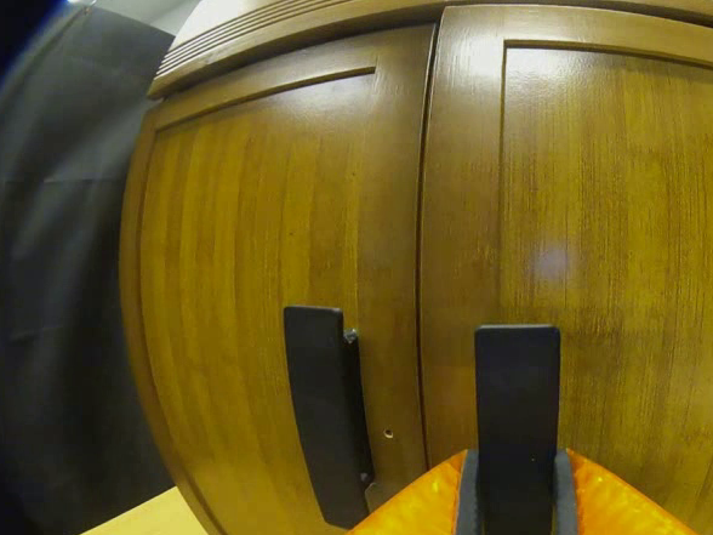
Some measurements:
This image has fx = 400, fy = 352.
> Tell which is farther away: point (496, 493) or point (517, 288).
point (517, 288)
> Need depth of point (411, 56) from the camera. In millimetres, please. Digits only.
189
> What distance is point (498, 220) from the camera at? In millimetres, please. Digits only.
169
